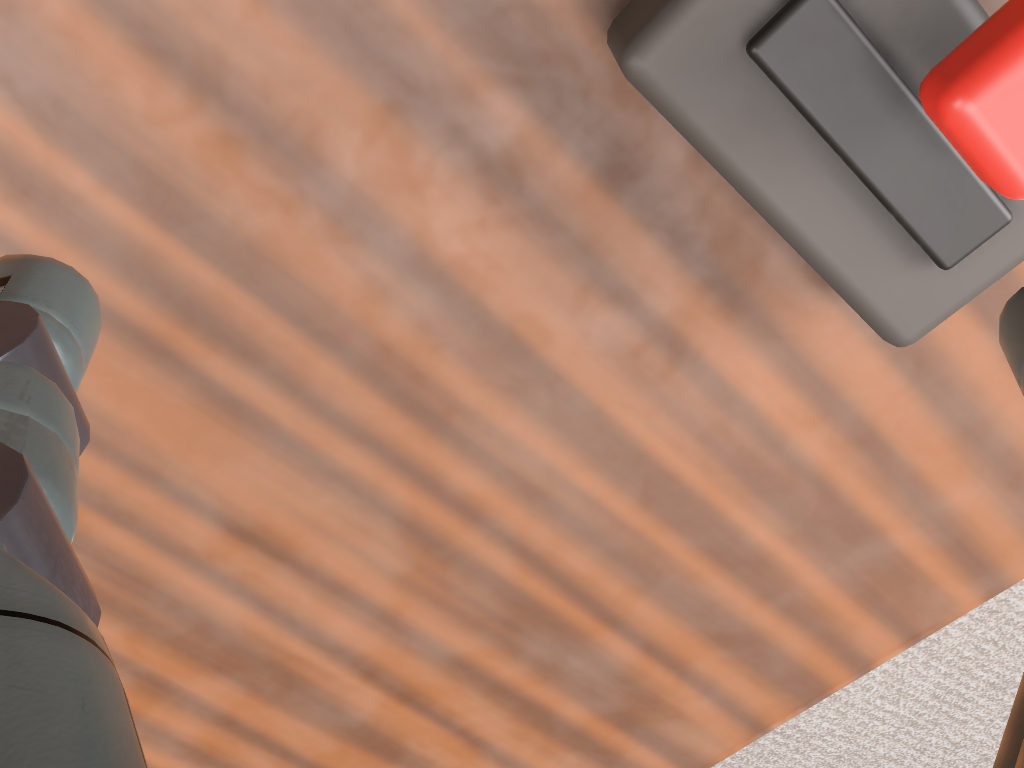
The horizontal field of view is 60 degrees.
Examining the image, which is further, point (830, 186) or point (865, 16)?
point (830, 186)

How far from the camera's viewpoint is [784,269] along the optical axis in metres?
0.370

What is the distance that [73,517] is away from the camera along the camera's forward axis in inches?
3.77

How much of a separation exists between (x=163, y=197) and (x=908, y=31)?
0.895 feet

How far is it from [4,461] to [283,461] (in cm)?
34.1

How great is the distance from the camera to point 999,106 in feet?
0.754

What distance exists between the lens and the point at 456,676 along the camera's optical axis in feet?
1.649

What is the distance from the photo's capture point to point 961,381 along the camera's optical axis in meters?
0.401

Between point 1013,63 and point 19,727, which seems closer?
point 19,727

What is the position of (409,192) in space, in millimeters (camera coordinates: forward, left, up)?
(350, 41, 76)

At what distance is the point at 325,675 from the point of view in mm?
500

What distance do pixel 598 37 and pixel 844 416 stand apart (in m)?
0.208

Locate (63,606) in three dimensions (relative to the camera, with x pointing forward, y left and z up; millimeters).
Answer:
(75, 38, -19)

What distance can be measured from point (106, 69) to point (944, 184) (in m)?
0.296

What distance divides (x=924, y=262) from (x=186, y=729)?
0.470 meters

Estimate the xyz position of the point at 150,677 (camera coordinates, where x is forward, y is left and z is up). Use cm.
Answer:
(49.9, 20.4, -16.6)

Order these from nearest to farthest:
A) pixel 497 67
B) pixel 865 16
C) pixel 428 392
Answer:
pixel 865 16
pixel 497 67
pixel 428 392

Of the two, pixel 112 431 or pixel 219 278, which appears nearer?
pixel 219 278

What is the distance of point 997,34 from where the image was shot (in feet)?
0.752

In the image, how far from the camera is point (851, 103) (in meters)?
0.274

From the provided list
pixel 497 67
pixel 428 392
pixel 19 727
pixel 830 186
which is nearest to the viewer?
pixel 19 727

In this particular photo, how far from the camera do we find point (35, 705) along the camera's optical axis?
6.3 cm

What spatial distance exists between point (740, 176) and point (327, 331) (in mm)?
185
